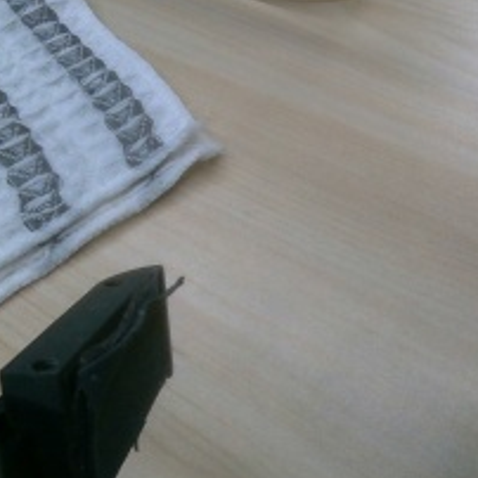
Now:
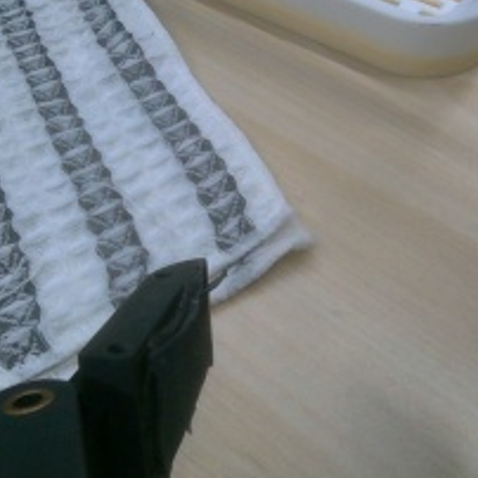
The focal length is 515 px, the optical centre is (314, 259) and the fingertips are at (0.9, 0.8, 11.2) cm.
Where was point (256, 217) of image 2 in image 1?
[164, 134]
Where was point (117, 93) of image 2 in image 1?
[19, 39]
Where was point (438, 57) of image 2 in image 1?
out of view
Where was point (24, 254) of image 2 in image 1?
out of view
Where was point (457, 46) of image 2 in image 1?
out of view
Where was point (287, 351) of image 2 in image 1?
[202, 251]
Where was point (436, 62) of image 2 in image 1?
out of view
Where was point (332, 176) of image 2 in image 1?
[238, 93]
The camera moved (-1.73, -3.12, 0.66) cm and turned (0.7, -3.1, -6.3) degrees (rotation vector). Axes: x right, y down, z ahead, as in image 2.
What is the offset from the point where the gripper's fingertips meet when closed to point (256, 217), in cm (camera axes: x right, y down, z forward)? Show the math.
Same point in image 1: (164, 134)
Lens distortion: small
With the camera's turn undone = (164, 134) rotated by (-0.7, 3.1, 6.3) degrees = (208, 128)
Parallax in y = 128 - 217 = -89 px
Pixels from centre = 128 - 259 = -131 px
Depth = (focal length · move down - pixels from centre · move ahead) / parallax = (515 · (-3.12) - (-131) · 0.66) / (-89) = (-1606.8 - (-86.46)) / (-89) = -1520.34 / (-89) = 17.1 cm
Right of the camera = (x - centre x) · depth / focal length = (256 - 314) · 17.1 / 515 = -1.9 cm
Down from the camera = (y - centre y) · depth / focal length = (217 - 259) · 17.1 / 515 = -1.4 cm
Offset = (right, down, depth) - fingertips = (-1.9, -1.4, 17.1) - (0.9, 0.8, 11.2) = (-2.8, -2.2, 5.9) cm
Between the fingers? no
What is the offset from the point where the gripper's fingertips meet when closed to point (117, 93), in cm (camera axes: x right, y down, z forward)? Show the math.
Same point in image 1: (19, 39)
Lens distortion: small
With the camera's turn undone = (19, 39) rotated by (-0.7, 3.1, 6.3) degrees = (81, 24)
Parallax in y = 24 - 93 = -69 px
Pixels from centre = 24 - 259 = -235 px
Depth = (focal length · move down - pixels from centre · move ahead) / parallax = (515 · (-3.12) - (-235) · 0.66) / (-69) = (-1606.8 - (-155.1)) / (-69) = -1451.7 / (-69) = 21.0 cm
Right of the camera = (x - centre x) · depth / focal length = (117 - 314) · 21.0 / 515 = -8.0 cm
Down from the camera = (y - centre y) · depth / focal length = (93 - 259) · 21.0 / 515 = -6.8 cm
Offset = (right, down, depth) - fingertips = (-8.0, -6.8, 21.0) - (0.9, 0.8, 11.2) = (-8.9, -7.6, 9.8) cm
Between the fingers? no
